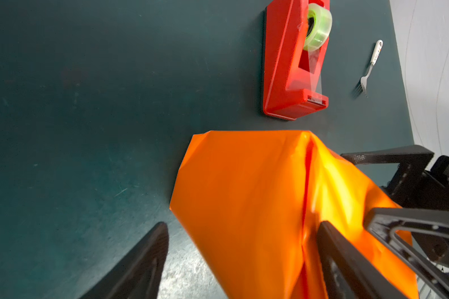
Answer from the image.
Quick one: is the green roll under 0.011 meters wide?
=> no
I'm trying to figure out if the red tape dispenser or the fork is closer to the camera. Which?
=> the red tape dispenser
